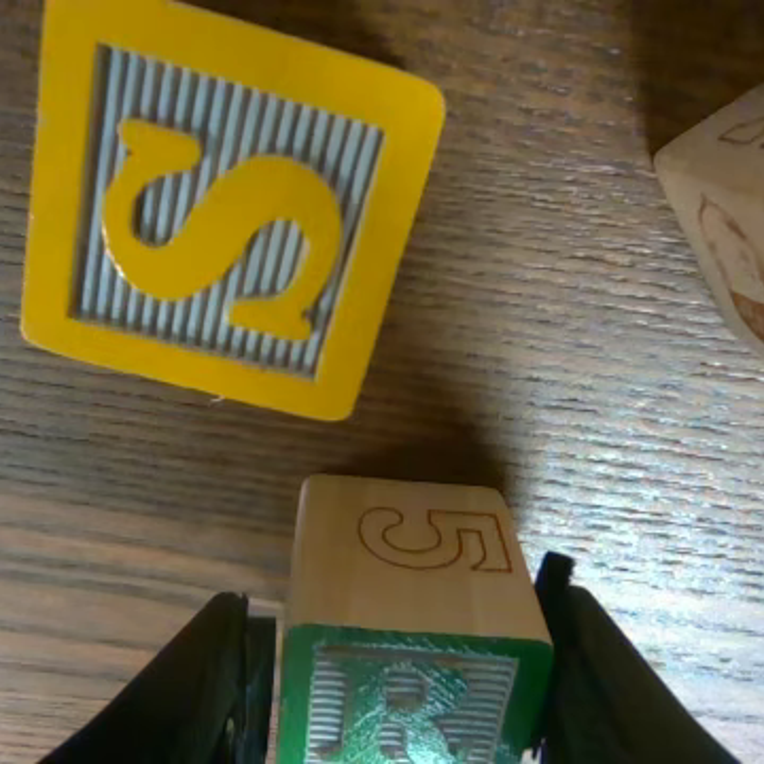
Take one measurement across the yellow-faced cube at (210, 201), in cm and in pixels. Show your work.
Physical span ≈ 3.0 cm
Edges: (35, 158), (401, 249)
Apparent span = √((401 - 35)² + (249 - 158)²) = 377 px
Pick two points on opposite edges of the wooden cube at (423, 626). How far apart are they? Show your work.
Physical span ≈ 2.8 cm
Edges: (288, 618), (548, 635)
Apparent span = √((548 - 288)² + (635 - 618)²) = 261 px
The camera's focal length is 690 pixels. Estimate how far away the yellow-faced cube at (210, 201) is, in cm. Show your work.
Distance from the camera = focal length × physical span / apparent span = 690 × 3.0 / 377 = 5.5 cm
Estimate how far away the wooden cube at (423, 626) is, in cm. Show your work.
Distance from the camera = focal length × physical span / apparent span = 690 × 2.8 / 261 = 7.4 cm
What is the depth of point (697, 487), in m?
0.105
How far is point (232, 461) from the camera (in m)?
0.103
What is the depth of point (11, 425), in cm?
10.0
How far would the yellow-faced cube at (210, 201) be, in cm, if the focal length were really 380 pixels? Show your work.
Distance from the camera = focal length × physical span / apparent span = 380 × 3.0 / 377 = 3.0 cm
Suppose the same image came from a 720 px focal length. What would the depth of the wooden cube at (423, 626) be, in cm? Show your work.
Distance from the camera = focal length × physical span / apparent span = 720 × 2.8 / 261 = 7.7 cm
